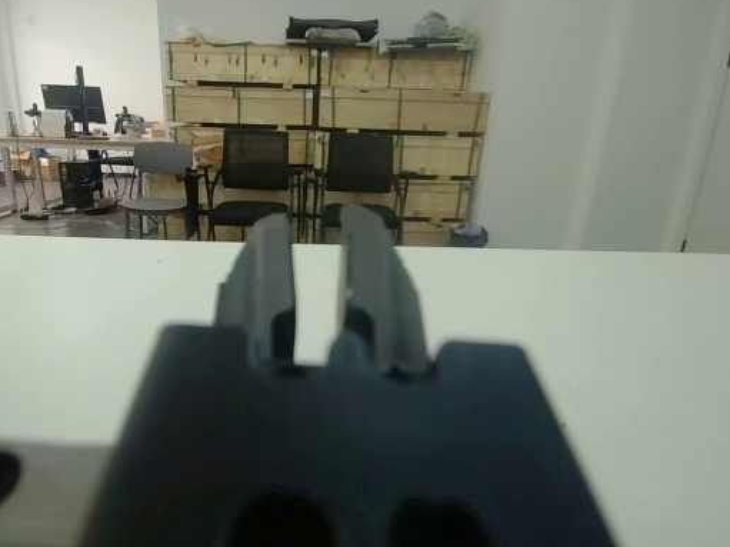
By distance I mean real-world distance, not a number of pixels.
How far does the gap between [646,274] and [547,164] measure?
2.294m

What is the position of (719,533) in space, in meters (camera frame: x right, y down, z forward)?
(0.173, 0.127, 0.224)

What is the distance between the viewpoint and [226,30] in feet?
8.472

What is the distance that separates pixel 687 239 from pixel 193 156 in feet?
9.502

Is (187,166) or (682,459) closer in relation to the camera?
(682,459)

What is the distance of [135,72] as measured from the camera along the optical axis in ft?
11.455

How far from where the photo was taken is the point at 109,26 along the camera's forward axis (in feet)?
11.113

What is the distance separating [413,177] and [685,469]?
254.3 centimetres

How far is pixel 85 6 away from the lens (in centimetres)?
333.2

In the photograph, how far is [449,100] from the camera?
260.4 cm

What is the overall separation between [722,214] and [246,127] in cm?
268.6

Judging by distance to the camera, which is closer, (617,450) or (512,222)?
(617,450)

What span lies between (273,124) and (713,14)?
8.278 feet

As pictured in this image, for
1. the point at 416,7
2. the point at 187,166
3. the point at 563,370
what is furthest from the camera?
the point at 416,7

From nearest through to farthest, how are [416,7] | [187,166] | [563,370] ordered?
[563,370]
[187,166]
[416,7]

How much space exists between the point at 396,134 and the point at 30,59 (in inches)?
137.61

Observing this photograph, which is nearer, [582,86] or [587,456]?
[587,456]

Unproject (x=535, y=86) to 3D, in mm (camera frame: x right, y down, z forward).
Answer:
(993, -1104, 2570)

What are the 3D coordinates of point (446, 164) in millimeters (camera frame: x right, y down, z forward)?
(510, -688, 2717)

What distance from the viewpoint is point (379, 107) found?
2.569m

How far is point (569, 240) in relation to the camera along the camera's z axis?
2799mm

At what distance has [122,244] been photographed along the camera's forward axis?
58.8 cm

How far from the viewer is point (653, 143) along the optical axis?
2607mm
